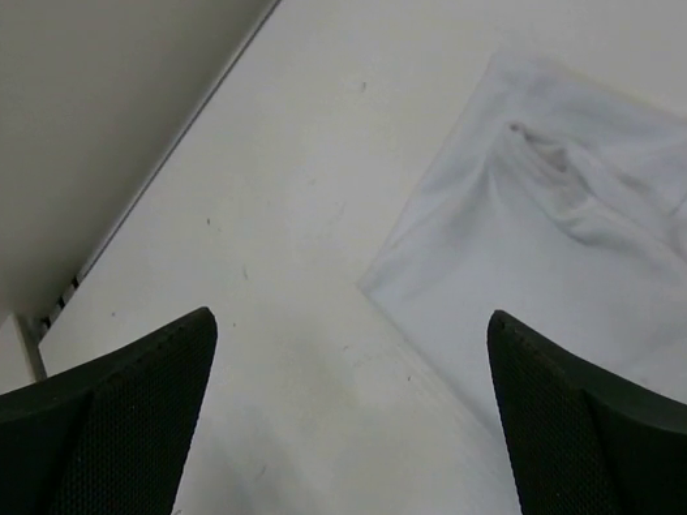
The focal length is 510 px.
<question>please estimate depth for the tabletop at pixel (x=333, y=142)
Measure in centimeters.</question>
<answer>37.9</answer>
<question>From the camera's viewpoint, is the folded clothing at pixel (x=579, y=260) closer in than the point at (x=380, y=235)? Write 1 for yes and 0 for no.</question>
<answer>1</answer>
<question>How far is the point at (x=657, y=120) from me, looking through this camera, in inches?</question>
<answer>10.0</answer>
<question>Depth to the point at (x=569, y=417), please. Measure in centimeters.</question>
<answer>8.6</answer>
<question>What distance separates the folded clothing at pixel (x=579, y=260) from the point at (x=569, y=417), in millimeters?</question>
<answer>195</answer>
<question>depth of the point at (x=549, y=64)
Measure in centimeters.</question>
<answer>29.6</answer>
